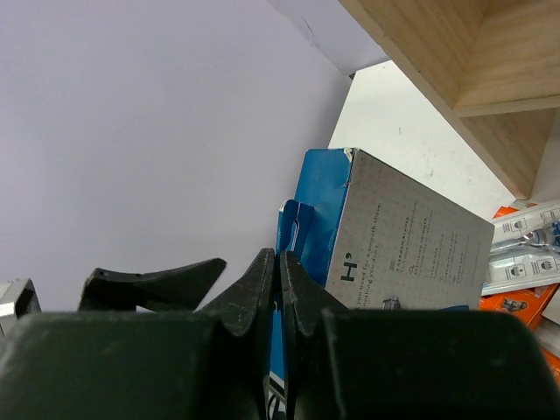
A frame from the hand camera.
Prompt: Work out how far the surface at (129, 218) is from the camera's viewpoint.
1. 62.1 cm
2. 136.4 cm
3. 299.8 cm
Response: 1. 62.1 cm

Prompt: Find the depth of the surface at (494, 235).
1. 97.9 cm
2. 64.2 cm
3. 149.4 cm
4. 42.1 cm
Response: 4. 42.1 cm

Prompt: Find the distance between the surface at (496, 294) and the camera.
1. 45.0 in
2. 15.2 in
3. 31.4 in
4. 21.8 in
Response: 2. 15.2 in

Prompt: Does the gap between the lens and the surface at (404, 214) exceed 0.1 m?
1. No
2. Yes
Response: 2. Yes

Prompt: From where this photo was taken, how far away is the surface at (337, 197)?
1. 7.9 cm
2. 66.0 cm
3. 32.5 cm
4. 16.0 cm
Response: 4. 16.0 cm

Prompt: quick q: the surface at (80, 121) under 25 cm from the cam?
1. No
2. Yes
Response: 1. No

